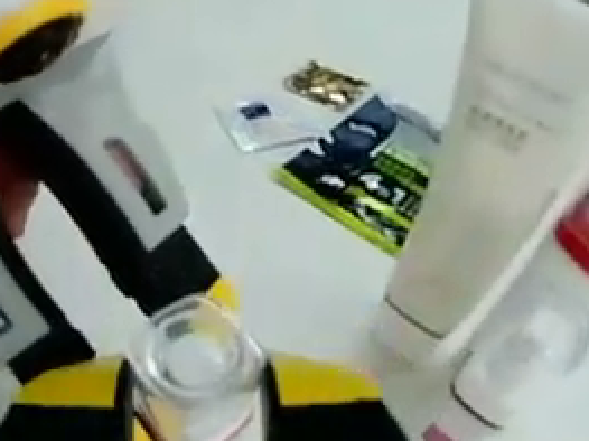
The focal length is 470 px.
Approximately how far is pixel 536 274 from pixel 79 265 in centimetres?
23.3

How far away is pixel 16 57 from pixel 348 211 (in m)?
0.257

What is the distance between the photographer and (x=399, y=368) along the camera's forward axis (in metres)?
0.238

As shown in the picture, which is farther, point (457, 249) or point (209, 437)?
point (457, 249)

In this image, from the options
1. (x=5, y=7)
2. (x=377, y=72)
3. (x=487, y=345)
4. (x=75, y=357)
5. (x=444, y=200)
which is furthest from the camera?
(x=377, y=72)

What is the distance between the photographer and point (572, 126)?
13.2 cm

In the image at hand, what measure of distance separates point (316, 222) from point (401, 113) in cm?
15.6

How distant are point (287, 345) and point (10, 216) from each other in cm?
15.3

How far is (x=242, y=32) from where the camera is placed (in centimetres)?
47.8

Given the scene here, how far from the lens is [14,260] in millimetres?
107

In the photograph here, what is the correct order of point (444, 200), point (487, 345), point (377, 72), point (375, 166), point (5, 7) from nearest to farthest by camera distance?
point (5, 7) → point (487, 345) → point (444, 200) → point (375, 166) → point (377, 72)

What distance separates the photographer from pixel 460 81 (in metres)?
0.152

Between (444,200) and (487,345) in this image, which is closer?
(487,345)

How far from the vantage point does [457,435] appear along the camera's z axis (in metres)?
0.152

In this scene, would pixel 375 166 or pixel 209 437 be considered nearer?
pixel 209 437

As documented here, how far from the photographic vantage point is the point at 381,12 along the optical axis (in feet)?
1.844

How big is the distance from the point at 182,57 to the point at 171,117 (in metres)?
0.101

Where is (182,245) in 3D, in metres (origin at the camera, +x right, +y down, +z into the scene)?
(-0.034, 0.008, 0.142)

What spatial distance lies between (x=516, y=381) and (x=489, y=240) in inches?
2.34

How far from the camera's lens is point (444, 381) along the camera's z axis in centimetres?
23.4

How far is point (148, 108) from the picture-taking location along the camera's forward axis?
362mm

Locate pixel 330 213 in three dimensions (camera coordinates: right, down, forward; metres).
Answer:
(0.023, -0.004, 0.306)

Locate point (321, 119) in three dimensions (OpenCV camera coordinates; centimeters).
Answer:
(2.3, -8.2, 37.9)
